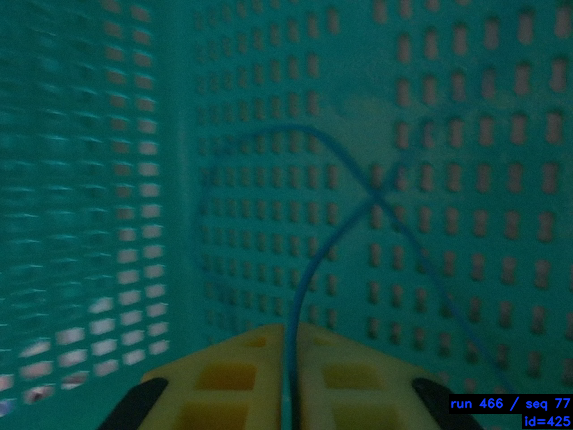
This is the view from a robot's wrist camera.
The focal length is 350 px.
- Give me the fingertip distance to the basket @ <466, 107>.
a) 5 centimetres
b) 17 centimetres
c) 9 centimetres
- c
